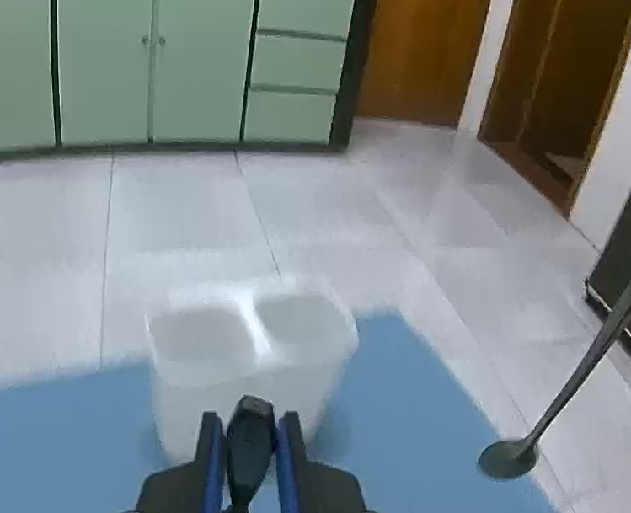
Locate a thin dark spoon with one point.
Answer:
(508, 456)

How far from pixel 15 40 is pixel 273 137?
1.112m

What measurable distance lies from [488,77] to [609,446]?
219.6 cm

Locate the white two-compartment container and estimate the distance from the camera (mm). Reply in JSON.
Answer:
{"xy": [186, 366], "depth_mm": 327}

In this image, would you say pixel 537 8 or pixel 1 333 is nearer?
pixel 1 333

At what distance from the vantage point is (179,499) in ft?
0.272

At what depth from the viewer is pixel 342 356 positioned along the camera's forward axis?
1.234ft

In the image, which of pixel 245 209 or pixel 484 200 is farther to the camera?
pixel 484 200

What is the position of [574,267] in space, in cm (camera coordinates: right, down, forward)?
(104.2, 2.3, 189.9)

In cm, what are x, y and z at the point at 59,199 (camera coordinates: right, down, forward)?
(-87.1, -21.3, 162.2)

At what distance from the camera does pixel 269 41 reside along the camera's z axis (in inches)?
73.55

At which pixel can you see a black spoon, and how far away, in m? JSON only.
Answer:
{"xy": [248, 460], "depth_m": 0.114}

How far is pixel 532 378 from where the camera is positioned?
133.0cm

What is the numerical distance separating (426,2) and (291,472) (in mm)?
2844

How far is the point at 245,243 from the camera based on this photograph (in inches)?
62.77

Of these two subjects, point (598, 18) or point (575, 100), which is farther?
point (575, 100)

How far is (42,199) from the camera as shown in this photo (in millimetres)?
1612

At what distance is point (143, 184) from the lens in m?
1.791

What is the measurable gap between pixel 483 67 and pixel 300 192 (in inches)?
62.71

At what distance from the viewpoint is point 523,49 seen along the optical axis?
8.673ft
